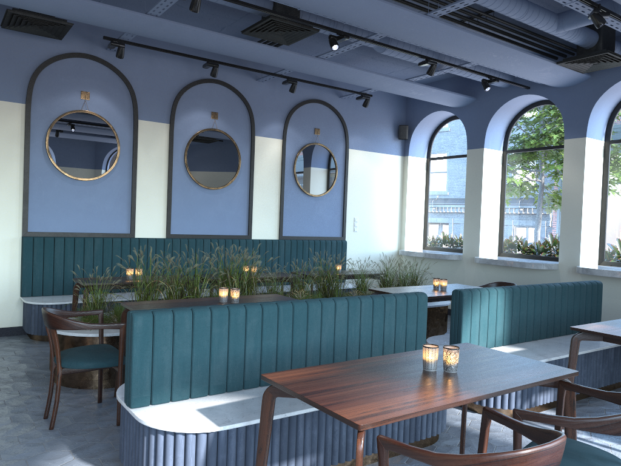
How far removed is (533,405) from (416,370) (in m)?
2.08

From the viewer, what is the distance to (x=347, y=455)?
10.2ft

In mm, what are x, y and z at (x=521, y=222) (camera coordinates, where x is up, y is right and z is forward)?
(164, 3266, 8310)

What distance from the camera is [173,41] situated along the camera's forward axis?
19.5 feet

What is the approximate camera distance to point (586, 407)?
446 centimetres

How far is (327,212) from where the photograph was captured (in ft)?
28.8

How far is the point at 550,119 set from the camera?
26.1 feet

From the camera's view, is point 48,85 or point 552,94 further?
point 552,94

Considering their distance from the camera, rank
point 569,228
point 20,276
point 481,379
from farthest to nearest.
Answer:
point 569,228, point 20,276, point 481,379

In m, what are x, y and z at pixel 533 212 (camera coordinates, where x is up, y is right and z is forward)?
(0.31, 3.38, 8.16)

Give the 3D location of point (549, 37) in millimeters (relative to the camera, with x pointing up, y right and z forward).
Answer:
(2487, 3034, 6838)

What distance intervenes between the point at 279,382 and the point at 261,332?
2.97 feet

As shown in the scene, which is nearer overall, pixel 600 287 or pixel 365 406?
pixel 365 406

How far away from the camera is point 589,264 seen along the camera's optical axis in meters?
7.19

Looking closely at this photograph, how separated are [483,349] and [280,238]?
17.6 ft

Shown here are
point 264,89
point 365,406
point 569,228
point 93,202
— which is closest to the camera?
point 365,406

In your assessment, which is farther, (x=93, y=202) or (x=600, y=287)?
(x=93, y=202)

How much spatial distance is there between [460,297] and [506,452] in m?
2.72

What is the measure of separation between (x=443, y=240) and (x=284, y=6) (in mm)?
5405

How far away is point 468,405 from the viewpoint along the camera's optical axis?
4289mm

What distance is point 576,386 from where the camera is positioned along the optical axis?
260 cm

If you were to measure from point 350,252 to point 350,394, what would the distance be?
6911mm

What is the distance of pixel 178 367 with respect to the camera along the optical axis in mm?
2916
